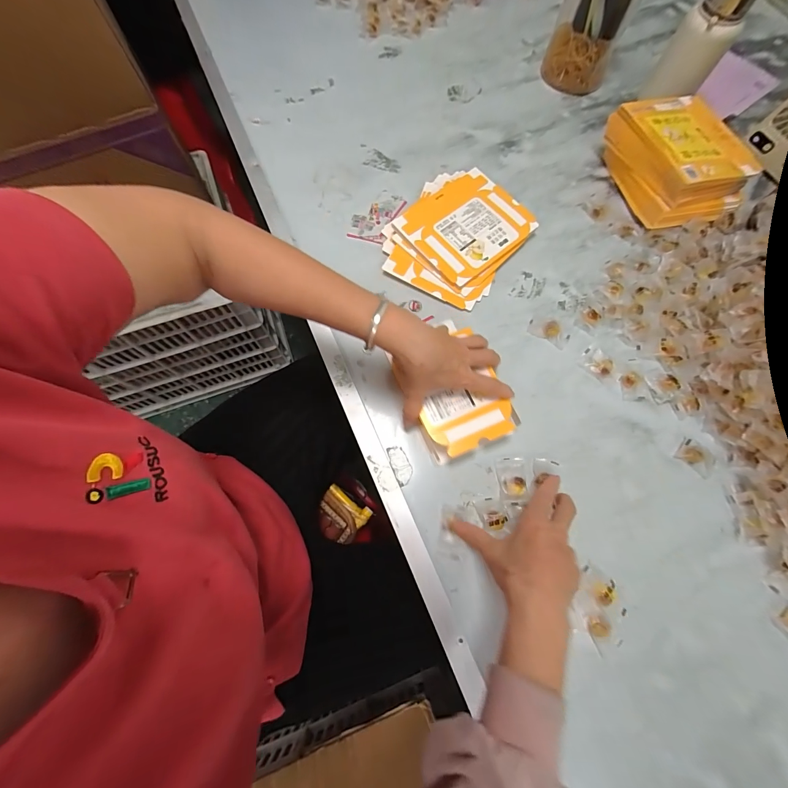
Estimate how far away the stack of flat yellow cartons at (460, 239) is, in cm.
50.6
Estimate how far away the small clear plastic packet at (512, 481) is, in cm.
40.3
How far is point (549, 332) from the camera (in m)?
0.46
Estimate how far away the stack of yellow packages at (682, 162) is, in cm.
52.1
